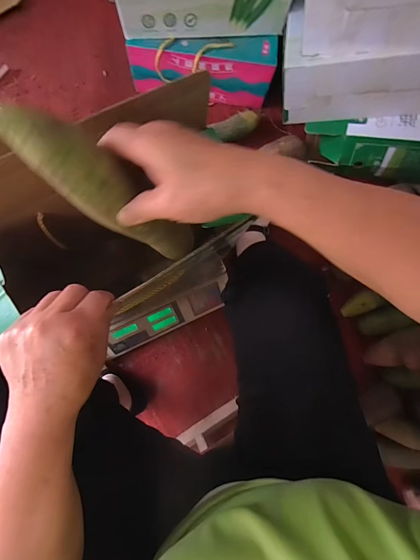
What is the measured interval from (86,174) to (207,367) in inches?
23.14

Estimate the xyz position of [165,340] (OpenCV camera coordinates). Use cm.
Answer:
(-10.9, 14.7, 69.5)

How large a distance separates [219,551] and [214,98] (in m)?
0.868

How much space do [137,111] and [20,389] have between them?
0.899 feet

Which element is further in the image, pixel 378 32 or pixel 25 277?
pixel 378 32

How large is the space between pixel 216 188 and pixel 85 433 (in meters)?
0.441

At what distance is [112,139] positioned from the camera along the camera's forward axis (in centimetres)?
21.0

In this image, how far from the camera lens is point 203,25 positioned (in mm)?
607

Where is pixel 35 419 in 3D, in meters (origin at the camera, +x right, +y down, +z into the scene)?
(-0.131, 0.105, 0.214)

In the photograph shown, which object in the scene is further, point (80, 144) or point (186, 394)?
point (186, 394)

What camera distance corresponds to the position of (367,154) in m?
0.661

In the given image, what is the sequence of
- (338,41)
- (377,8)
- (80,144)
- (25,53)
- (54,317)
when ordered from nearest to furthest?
(80,144) → (54,317) → (377,8) → (338,41) → (25,53)

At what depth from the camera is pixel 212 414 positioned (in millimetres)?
678

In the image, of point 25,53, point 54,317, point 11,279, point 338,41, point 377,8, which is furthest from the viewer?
point 25,53

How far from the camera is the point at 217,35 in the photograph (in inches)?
24.54

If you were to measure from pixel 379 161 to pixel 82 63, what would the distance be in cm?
79.5

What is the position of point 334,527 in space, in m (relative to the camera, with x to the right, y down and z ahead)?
(0.092, 0.183, 0.211)

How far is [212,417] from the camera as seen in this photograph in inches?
26.53

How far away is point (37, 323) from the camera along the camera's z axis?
214 millimetres

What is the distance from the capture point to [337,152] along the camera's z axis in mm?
681

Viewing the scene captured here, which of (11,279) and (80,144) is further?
(11,279)

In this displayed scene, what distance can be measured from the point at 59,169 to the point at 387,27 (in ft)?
2.013

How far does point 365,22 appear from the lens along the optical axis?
0.488 m
